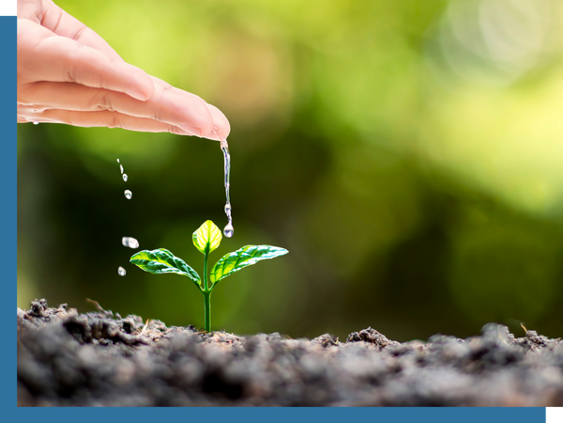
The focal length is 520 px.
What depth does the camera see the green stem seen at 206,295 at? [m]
0.241 metres
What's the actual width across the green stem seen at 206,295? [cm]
0.3 centimetres
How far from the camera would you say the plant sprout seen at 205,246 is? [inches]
9.9 inches
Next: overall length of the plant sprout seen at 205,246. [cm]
7.1 centimetres
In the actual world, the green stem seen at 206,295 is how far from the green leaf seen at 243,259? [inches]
0.9 inches
